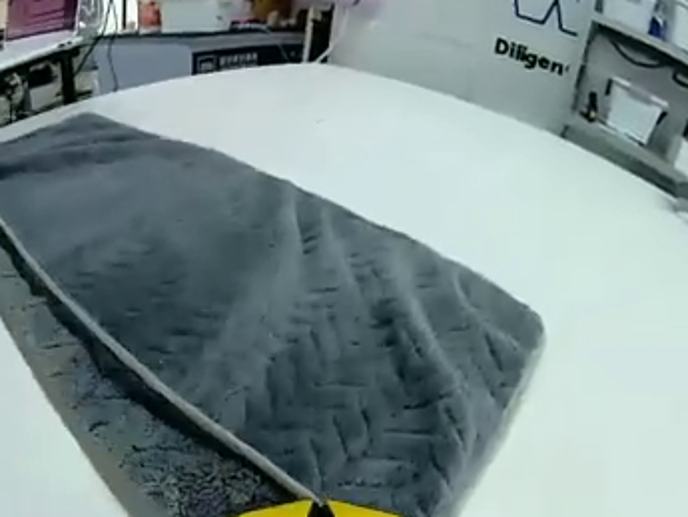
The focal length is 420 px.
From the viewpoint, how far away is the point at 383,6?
2.425 metres

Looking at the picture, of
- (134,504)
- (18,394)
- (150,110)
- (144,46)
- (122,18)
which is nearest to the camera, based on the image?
(134,504)

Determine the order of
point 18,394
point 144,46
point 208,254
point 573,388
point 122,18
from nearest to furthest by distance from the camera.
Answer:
point 18,394, point 573,388, point 208,254, point 144,46, point 122,18

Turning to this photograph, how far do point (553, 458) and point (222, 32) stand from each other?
8.222ft

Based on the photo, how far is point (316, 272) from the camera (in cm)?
28.8

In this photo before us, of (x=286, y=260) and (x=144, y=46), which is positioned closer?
(x=286, y=260)

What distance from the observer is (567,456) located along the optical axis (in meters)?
0.196

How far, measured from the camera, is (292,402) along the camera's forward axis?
198mm

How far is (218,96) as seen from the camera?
2.378ft

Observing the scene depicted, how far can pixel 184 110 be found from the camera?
0.631 m

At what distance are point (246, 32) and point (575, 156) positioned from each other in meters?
2.122

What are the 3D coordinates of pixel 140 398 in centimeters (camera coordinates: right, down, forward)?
(-10.5, 7.0, 18.9)

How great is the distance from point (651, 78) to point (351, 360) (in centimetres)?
264.5

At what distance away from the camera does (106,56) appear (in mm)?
2365

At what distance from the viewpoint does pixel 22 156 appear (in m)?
0.419

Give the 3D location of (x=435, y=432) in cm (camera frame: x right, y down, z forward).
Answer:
(4.6, 8.5, 19.2)

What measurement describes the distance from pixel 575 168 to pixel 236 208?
0.664 m

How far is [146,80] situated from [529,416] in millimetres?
2745

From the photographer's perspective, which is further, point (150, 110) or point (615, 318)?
point (150, 110)

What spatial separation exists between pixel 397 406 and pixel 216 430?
0.300ft

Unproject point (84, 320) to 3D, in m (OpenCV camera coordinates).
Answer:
(-0.157, 0.034, 0.218)

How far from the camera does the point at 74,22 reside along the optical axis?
62.5cm
